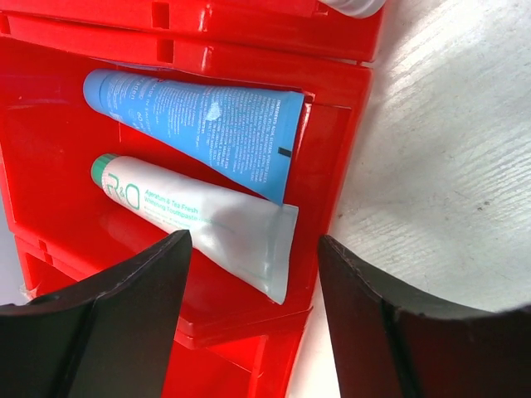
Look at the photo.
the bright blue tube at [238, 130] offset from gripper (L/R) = Left 0.6cm
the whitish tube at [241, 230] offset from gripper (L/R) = Left 0.6cm
